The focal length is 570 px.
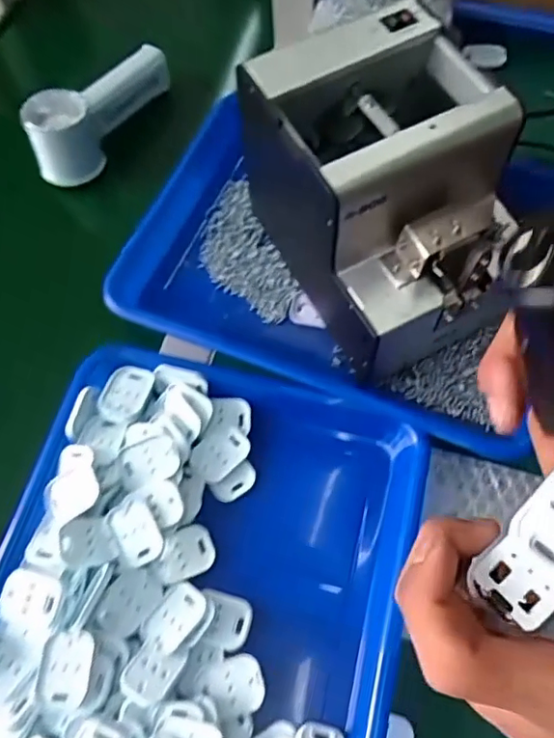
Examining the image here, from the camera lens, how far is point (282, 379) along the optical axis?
39.4cm

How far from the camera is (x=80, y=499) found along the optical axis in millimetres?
355

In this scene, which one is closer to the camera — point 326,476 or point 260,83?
point 260,83

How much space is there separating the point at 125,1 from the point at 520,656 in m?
0.982

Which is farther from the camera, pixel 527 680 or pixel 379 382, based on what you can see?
pixel 379 382

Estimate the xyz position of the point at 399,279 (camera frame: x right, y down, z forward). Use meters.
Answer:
(0.077, -0.057, 0.361)

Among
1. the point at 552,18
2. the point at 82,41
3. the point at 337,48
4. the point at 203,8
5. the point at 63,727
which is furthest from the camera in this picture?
the point at 203,8

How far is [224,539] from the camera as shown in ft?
1.225

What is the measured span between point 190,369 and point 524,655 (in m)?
0.274

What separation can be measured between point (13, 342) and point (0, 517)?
251mm

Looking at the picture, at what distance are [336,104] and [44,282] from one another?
1.767ft

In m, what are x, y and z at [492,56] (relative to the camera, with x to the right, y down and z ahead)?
(0.204, -0.295, 0.548)

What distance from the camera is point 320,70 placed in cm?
34.1

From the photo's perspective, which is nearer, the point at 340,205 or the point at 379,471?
the point at 340,205

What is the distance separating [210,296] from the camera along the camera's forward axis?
446mm

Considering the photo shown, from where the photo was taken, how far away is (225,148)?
45.3 cm

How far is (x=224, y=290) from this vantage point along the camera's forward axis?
0.452 m

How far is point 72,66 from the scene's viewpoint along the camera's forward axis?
2.914 ft

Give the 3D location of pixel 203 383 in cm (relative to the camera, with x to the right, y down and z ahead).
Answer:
(-5.2, 1.0, 39.8)

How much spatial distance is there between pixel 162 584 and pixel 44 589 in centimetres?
7.0

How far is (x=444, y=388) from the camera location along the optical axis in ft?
1.347

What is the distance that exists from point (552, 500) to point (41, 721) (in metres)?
0.298

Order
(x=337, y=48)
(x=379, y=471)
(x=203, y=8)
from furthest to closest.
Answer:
1. (x=203, y=8)
2. (x=379, y=471)
3. (x=337, y=48)
